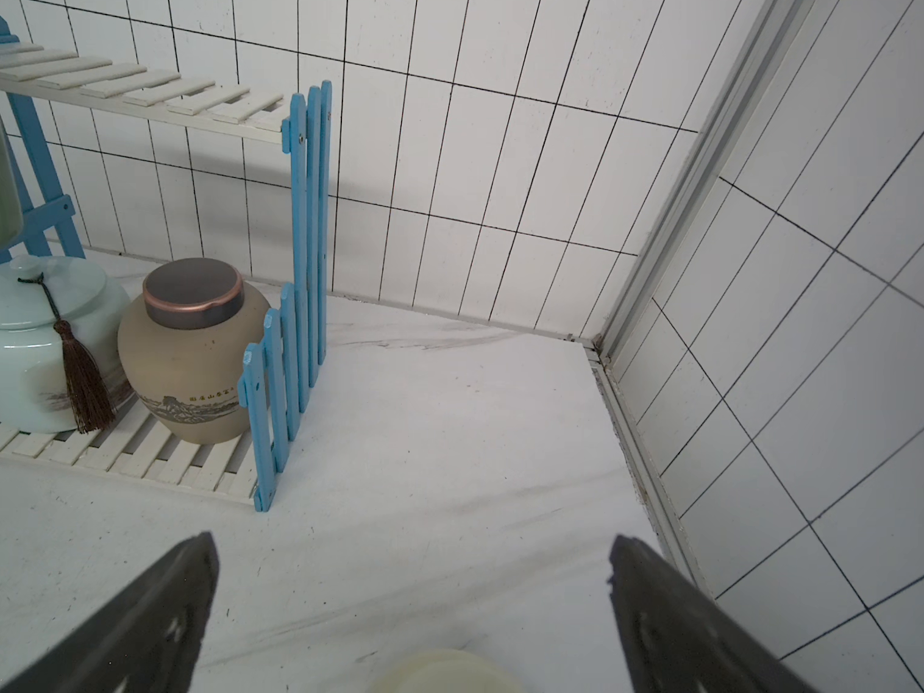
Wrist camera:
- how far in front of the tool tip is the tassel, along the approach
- around 0.218 m
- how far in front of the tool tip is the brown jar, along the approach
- around 0.201 m
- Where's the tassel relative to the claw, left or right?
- left
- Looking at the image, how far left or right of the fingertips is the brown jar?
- 0.170 m left
